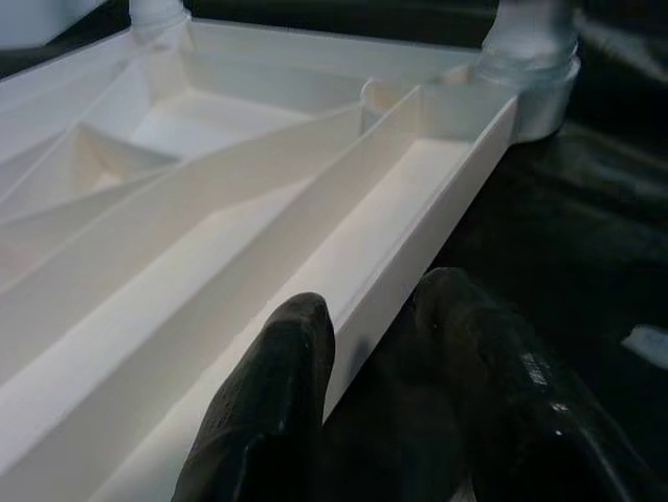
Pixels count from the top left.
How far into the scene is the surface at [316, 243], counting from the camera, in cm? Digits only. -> 19.6
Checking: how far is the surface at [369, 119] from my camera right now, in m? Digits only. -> 0.240
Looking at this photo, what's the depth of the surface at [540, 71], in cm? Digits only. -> 22.4
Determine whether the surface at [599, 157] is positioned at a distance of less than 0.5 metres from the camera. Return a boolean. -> True
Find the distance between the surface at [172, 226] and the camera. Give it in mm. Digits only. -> 202
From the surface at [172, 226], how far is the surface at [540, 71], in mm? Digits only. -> 206
